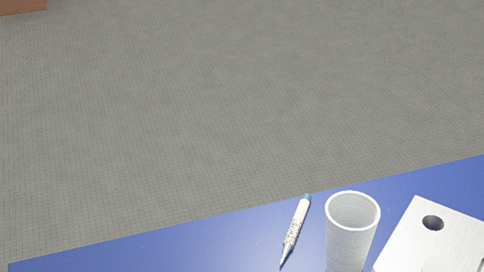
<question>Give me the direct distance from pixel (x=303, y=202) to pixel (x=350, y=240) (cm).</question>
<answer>16.7</answer>
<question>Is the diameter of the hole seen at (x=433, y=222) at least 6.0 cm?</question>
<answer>no</answer>
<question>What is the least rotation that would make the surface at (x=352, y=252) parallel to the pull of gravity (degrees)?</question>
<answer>5</answer>
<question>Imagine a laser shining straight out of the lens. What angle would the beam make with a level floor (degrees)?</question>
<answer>39</answer>
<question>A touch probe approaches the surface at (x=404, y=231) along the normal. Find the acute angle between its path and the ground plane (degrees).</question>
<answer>90</answer>
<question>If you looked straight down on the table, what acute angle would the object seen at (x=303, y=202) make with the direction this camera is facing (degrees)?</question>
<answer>20</answer>
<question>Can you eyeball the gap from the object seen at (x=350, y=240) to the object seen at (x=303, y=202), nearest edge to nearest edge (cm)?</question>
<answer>4.9</answer>
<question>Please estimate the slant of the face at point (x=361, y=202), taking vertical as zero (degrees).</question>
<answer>5</answer>
